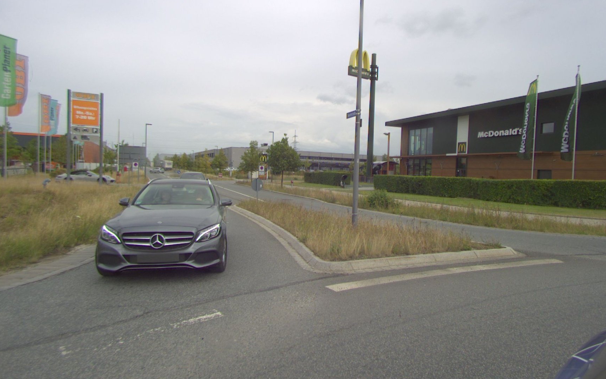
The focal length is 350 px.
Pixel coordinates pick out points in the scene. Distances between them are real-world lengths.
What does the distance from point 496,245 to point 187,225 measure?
640 centimetres

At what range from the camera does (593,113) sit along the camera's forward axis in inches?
1184

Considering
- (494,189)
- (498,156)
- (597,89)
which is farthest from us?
(498,156)

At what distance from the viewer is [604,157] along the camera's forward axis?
2934 cm

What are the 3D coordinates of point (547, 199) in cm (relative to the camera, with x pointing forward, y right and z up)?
(2066, 1439, -55)

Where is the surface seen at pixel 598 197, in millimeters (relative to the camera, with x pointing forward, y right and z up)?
(19375, 16339, -443)

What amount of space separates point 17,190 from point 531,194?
2631cm

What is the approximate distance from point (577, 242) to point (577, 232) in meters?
3.29

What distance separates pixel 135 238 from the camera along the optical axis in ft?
15.9

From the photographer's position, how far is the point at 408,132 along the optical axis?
172 feet

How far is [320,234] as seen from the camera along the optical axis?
7.53m

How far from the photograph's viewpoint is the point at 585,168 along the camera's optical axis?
30634 mm

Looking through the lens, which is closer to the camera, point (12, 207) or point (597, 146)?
point (12, 207)

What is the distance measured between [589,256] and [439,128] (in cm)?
4237

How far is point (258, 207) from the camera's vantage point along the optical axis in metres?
13.9

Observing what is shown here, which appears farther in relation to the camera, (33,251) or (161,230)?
(33,251)

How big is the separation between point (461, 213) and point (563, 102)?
25689 mm

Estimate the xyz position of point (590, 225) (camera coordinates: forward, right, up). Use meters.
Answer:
(11.72, 9.58, -1.14)

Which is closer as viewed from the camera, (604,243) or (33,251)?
(33,251)

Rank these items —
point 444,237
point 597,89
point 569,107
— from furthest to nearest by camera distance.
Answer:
1. point 569,107
2. point 597,89
3. point 444,237

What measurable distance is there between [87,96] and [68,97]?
4.01 ft

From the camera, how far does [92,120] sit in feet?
90.0

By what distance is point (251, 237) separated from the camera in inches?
341
